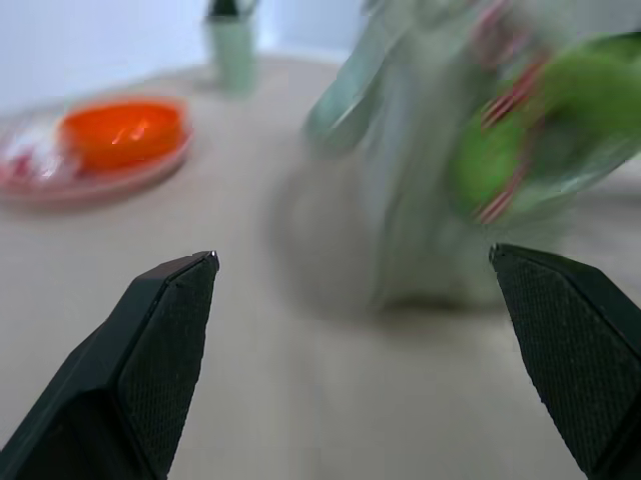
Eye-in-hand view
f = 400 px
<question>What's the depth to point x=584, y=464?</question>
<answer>6.8 centimeters.</answer>
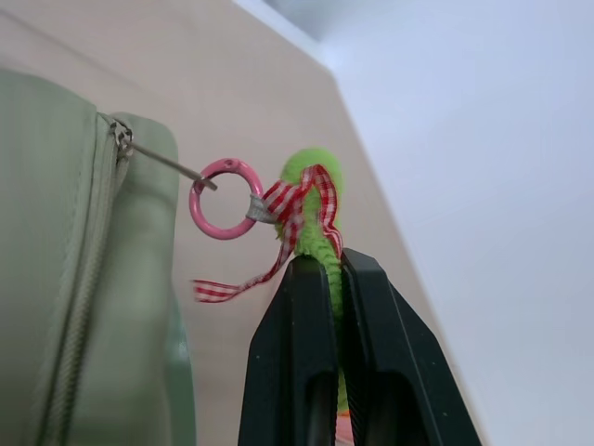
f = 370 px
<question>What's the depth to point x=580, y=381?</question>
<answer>45.2 centimeters.</answer>
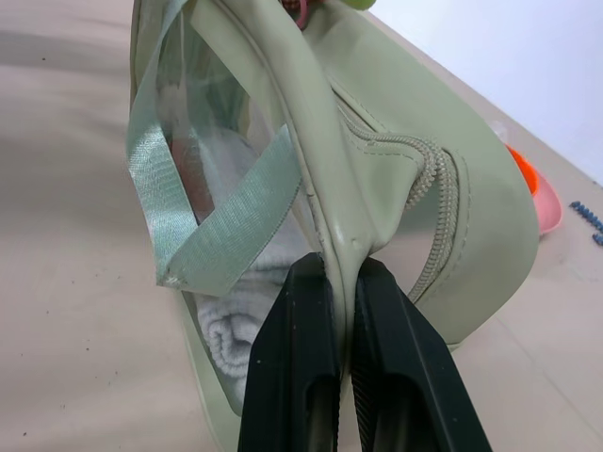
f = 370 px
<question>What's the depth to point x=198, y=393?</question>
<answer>17.0 centimeters.</answer>
